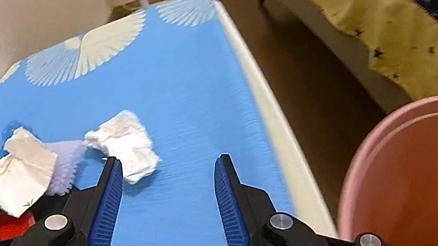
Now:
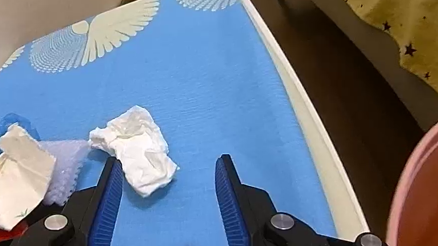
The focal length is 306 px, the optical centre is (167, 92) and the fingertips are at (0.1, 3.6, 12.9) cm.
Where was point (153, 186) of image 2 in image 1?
[139, 175]
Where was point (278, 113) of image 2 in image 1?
[245, 111]
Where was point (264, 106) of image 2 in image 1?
[234, 106]
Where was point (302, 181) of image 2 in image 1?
[263, 169]
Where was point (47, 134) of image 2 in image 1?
[47, 138]
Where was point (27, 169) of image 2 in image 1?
[32, 165]
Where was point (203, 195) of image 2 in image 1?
[183, 182]
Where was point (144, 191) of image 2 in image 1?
[132, 179]
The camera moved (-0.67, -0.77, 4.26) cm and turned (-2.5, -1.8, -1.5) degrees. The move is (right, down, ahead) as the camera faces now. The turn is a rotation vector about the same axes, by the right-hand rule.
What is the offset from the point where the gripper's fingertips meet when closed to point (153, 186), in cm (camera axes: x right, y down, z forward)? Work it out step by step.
In image 1: (139, 175)
Lens distortion: small
With the camera's turn undone = (139, 175) rotated by (2.5, 1.8, 1.5) degrees = (147, 160)
Disparity in y = 160 - 186 = -26 px
Pixels from centre = 160 - 92 = 68 px
Depth = (focal length * move down - pixels from centre * move ahead) / disparity = (306 * (-0.77) - 68 * 4.26) / (-26) = (-235.62 - 289.68) / (-26) = -525.3 / (-26) = 20.2 cm
Right of the camera: about -1.0 cm
Down from the camera: about 6.4 cm
From the fingertips = (right, down, depth) - fingertips = (-1.0, 6.4, 20.2) - (0.1, 3.6, 12.9) = (-1.1, 2.8, 7.3) cm
If I closed now, would that point be between the fingertips? no
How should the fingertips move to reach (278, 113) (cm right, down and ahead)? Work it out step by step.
In image 1: (245, 111)
Lens distortion: too large to triangulate
Estimated depth: about 21.8 cm
Right of the camera: about 8.3 cm
Down from the camera: about 1.5 cm
From the fingertips = (right, down, depth) - fingertips = (8.3, 1.5, 21.8) - (0.1, 3.6, 12.9) = (8.2, -2.1, 8.9) cm
If I closed now, would that point be between the fingertips? no
